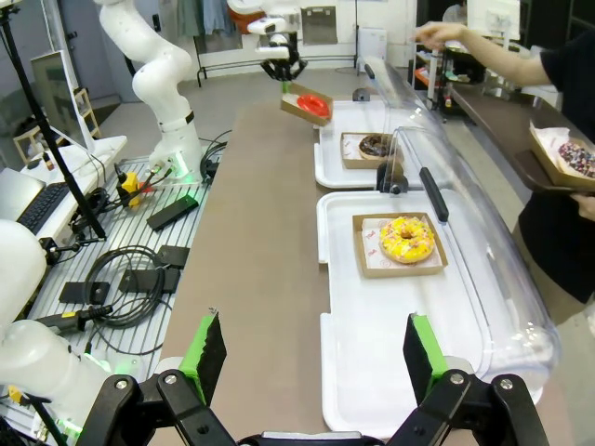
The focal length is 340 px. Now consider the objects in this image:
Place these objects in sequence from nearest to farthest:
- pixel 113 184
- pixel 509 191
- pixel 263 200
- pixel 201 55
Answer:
pixel 263 200, pixel 113 184, pixel 509 191, pixel 201 55

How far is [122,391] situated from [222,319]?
429 millimetres

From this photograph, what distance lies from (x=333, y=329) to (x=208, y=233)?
1.064 feet

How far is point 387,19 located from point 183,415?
439.6 cm

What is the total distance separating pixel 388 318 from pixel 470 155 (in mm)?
2437

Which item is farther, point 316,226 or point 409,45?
point 409,45

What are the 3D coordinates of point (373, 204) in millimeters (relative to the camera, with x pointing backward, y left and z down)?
(-644, -146, -51)

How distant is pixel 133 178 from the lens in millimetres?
941

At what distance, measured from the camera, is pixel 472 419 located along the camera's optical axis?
8.6 centimetres

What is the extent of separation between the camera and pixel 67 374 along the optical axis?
15.63 inches

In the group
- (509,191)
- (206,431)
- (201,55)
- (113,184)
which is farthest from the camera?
(201,55)

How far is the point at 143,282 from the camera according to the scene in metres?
0.733

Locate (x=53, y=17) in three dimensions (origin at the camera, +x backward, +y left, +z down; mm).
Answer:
(-2688, 2980, -2610)

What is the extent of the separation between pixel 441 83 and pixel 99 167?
2974mm

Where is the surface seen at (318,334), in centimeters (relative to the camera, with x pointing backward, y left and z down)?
(-47.2, -2.9, 15.0)

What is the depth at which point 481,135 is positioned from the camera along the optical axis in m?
2.673

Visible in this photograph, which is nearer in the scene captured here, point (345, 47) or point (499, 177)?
point (499, 177)

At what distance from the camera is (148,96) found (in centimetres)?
82.5

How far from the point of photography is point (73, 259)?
2.676 feet

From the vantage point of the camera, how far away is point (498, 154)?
95.80 inches

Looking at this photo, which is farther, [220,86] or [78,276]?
[220,86]

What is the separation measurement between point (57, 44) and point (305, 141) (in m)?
4.245

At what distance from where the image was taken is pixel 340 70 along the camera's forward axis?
381.9 cm
